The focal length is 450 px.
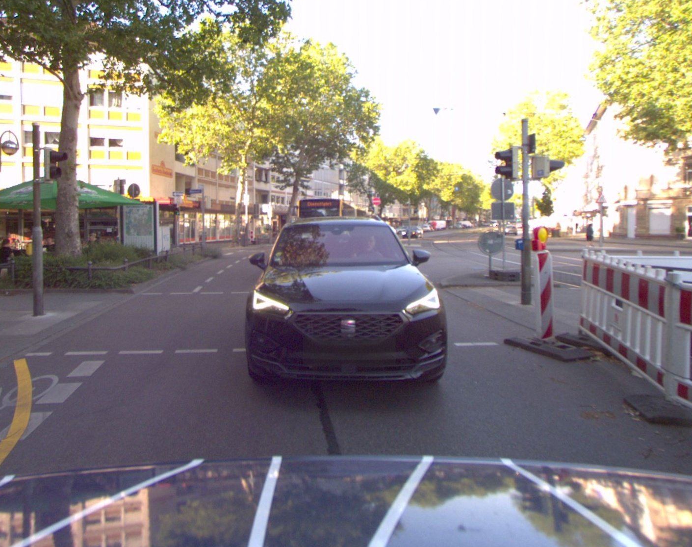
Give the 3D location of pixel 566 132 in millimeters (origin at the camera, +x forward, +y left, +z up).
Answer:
(52697, -23698, 15728)

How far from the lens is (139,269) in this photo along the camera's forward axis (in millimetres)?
12604

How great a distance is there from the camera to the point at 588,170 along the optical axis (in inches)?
3003

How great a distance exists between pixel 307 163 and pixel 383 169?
31941 mm

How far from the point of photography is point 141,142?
29.6 m

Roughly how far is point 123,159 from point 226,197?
16.8 metres

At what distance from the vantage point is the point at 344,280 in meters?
4.80

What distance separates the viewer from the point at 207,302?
9.47m

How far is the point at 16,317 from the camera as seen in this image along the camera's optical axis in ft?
24.8

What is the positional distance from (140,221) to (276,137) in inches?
556

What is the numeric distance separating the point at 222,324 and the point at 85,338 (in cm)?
216

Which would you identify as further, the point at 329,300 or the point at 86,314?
the point at 86,314

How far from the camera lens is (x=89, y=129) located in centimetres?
2786

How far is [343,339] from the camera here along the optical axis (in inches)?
141

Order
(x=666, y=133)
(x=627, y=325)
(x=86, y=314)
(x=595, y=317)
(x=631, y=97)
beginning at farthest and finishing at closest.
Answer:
1. (x=631, y=97)
2. (x=666, y=133)
3. (x=86, y=314)
4. (x=595, y=317)
5. (x=627, y=325)

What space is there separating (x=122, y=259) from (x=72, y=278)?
186 cm

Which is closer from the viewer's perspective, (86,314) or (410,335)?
(410,335)

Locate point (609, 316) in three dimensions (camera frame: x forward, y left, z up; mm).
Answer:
(5160, -2639, -420)

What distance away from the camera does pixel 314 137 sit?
4374 cm

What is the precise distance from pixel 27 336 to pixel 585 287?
7793mm

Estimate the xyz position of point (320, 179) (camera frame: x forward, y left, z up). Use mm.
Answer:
(72408, 4716, 15366)

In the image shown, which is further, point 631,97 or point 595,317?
point 631,97

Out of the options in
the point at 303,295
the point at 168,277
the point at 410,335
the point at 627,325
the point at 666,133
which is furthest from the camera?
the point at 666,133
